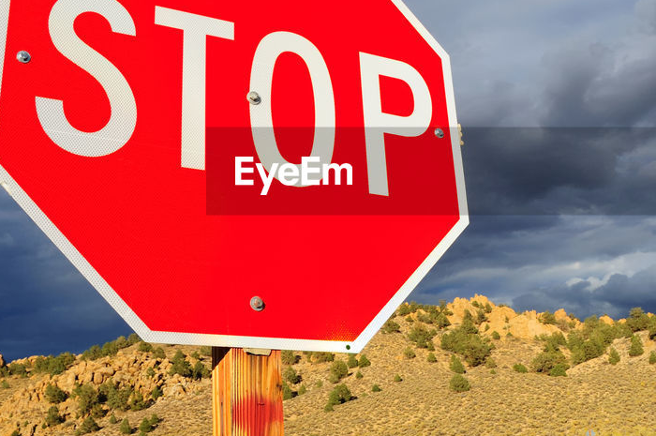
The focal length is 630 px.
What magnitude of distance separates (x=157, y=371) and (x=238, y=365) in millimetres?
58757

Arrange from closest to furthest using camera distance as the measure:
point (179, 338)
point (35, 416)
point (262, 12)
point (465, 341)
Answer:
point (179, 338) → point (262, 12) → point (35, 416) → point (465, 341)

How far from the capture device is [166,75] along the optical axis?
148cm

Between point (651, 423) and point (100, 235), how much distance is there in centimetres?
4641

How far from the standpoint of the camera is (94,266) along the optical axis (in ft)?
4.34

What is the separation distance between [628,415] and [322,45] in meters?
47.7

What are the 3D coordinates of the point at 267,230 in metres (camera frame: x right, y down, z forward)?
(-0.14, 0.03, 1.48)

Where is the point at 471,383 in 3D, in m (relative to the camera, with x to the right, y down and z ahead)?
(11.86, 13.40, 52.01)

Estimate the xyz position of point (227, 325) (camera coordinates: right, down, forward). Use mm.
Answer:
(-215, 231, 1427)

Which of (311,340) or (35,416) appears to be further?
(35,416)

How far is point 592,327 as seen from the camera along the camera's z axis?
235 ft

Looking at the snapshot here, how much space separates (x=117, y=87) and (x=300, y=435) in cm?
4181

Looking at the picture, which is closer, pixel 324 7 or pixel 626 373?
pixel 324 7

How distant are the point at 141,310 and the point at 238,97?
1.78ft

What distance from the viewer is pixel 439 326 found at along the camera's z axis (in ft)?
228

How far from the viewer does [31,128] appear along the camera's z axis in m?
1.33

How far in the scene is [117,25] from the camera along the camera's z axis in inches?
58.5

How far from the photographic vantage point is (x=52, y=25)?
4.61 ft

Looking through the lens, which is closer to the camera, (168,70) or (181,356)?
(168,70)

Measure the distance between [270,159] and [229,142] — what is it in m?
0.10

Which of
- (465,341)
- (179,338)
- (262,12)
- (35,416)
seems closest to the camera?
(179,338)

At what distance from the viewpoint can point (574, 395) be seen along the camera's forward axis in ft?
160

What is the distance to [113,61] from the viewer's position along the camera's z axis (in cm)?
145
